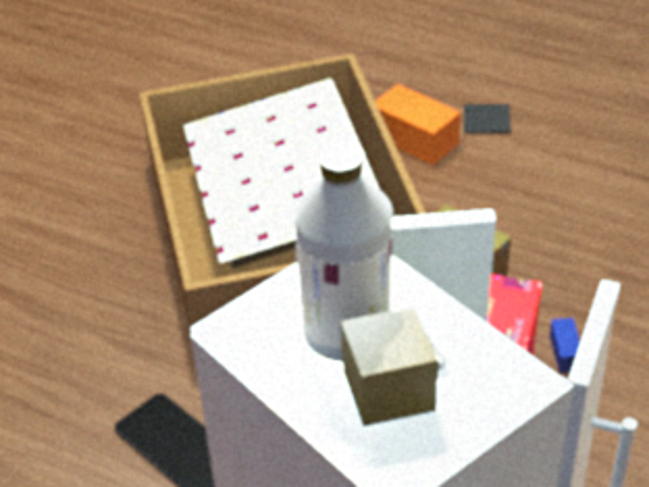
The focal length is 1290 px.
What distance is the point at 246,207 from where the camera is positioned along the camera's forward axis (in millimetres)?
1620

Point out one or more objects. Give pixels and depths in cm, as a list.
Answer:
- tile [487,119]: 187.6 cm
- bottle [342,250]: 90.5 cm
- block [390,367]: 90.2 cm

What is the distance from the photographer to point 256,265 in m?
1.67

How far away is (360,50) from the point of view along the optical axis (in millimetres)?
2027

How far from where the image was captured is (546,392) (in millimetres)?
954

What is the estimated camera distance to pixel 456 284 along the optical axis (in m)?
1.14

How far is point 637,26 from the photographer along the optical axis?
204.0 centimetres

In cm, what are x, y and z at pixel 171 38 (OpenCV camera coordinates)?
(-24.6, -32.7, 207.9)

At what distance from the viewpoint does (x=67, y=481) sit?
142.4cm

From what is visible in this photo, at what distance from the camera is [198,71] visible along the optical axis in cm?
200.7

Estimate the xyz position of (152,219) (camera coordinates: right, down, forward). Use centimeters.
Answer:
(-23.4, -3.3, 175.3)
